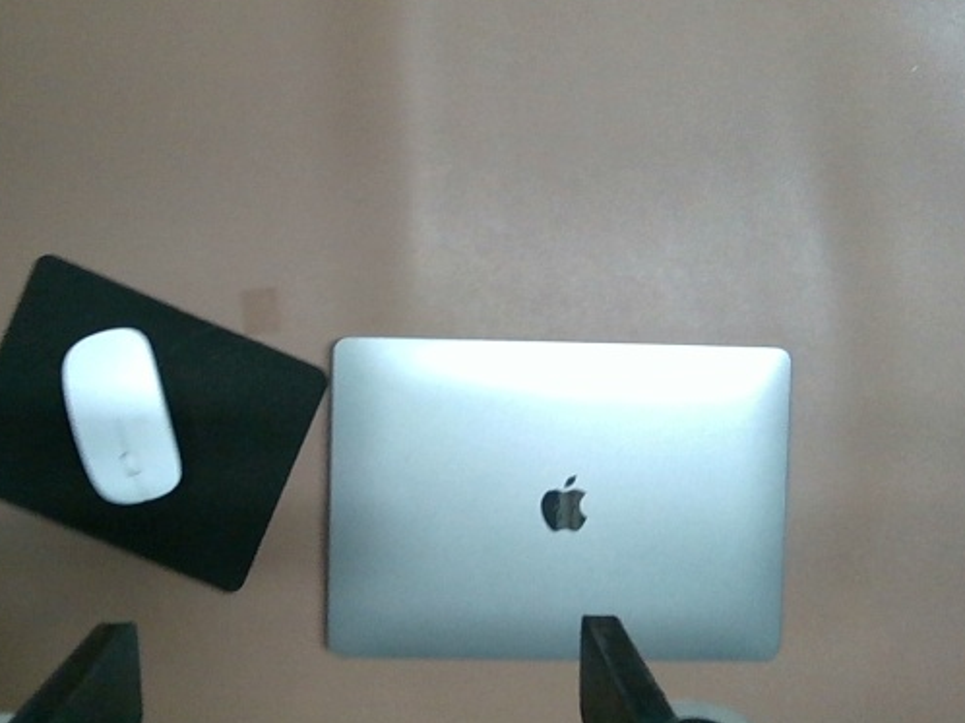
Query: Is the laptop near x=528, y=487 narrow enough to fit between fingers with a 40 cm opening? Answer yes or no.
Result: yes
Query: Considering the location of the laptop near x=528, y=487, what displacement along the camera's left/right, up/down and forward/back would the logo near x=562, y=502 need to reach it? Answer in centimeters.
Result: left 2.3, then up 1.1, then back 0.1
